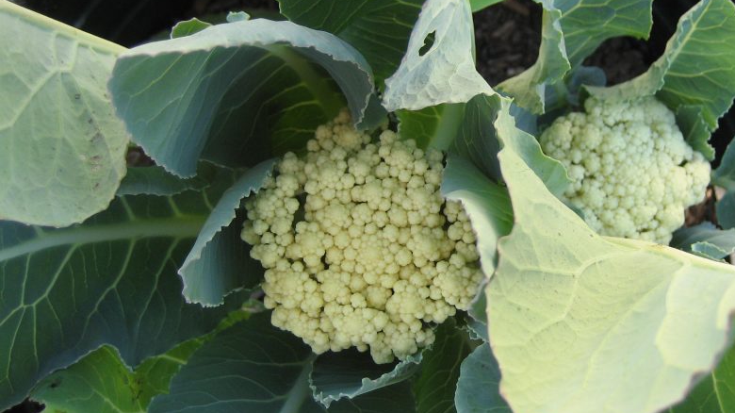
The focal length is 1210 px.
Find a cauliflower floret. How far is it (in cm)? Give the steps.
Pixel: (361, 244)
Endpoints: (291, 153), (432, 338)
Span in pixels = sqrt((432 - 291)**2 + (338 - 153)**2) = 233 px
True span ~ 11.3 cm
Depth = focal length * true span / span in pixels = 1210 * 11.3 / 233 = 58.7 cm
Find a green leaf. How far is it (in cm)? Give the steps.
Pixel: (238, 93)
Endpoints: (117, 107), (371, 77)
Span in pixels = sqrt((371 - 117)**2 + (107 - 77)**2) = 256 px
True span ~ 11.7 cm
Depth = focal length * true span / span in pixels = 1210 * 11.7 / 256 = 55.3 cm
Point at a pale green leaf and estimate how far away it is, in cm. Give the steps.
Pixel: (602, 313)
Endpoints: (492, 281), (724, 348)
Span in pixels = sqrt((724 - 492)**2 + (348 - 281)**2) = 241 px
True span ~ 9.1 cm
Depth = focal length * true span / span in pixels = 1210 * 9.1 / 241 = 45.7 cm
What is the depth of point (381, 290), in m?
0.586
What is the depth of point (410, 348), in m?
0.590
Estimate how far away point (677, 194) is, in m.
0.645
